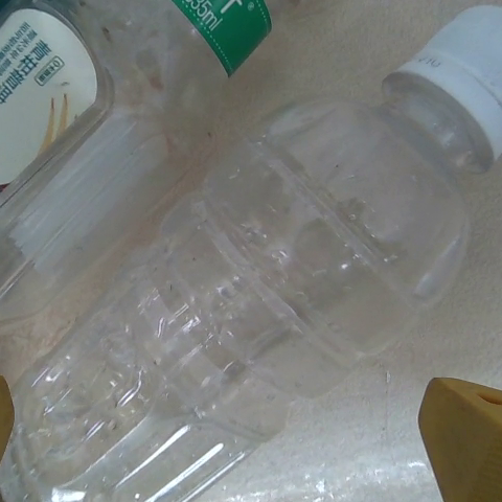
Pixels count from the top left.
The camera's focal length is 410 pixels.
<question>If this photo were rotated 90 degrees clockwise, would the green label at column 234, row 26 end up above or below the white cap at column 488, row 58?</question>
<answer>above</answer>
<question>If a laser pointer's dot moved from the white cap at column 488, row 58 to the green label at column 234, row 26 on a screen displaying this picture, would it travel right or left?</question>
<answer>left</answer>
